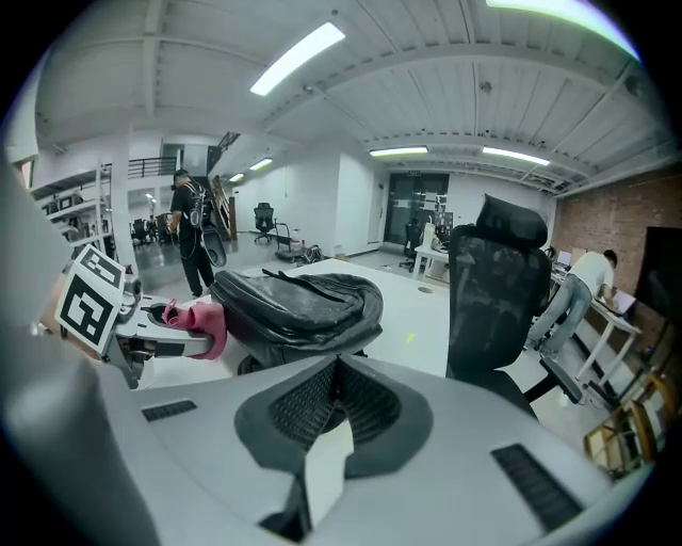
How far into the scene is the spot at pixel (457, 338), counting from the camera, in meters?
0.521 meters

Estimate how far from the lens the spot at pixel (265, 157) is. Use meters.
3.919 meters

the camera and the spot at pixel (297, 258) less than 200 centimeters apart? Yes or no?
No

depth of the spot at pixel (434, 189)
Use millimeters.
3881 millimeters

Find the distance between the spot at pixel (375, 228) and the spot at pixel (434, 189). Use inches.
82.0 inches

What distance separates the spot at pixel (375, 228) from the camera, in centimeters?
472.6 centimeters

